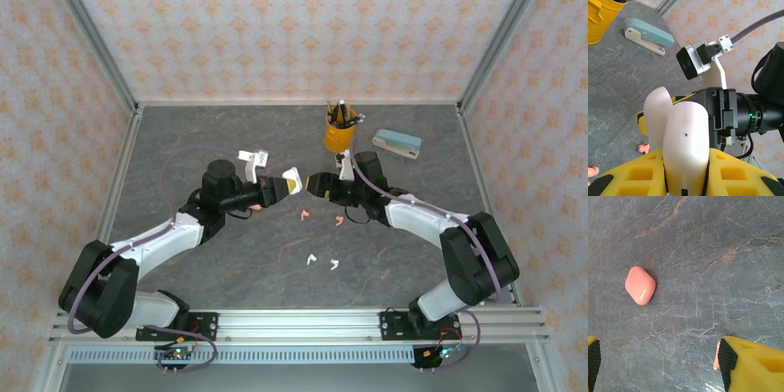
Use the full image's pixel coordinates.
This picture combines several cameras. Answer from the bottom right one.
- the pink case seen at <640, 285> offset left or right of the jaws: 2.6 cm left
- fingertip advance needed to reach the pink case seen at <640, 285>: 17.1 cm
